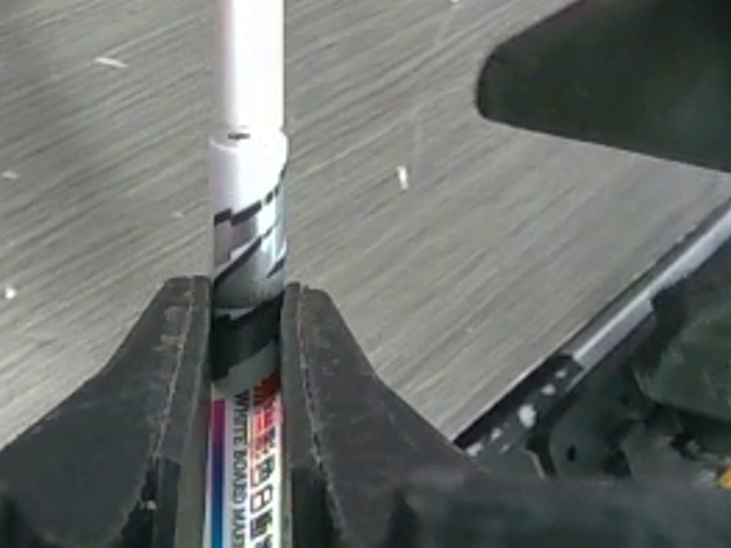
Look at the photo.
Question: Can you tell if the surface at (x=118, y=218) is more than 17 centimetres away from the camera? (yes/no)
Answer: yes

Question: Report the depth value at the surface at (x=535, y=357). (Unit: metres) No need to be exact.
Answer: It's roughly 0.45 metres from the lens.

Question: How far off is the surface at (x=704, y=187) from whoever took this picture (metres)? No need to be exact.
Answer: Somewhere near 0.54 metres.

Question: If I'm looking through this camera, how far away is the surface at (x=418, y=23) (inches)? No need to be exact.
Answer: The depth is 16 inches.

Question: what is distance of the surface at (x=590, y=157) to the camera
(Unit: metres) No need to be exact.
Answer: Roughly 0.48 metres.

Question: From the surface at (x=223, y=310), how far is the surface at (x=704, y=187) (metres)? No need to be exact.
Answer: Just about 0.44 metres.

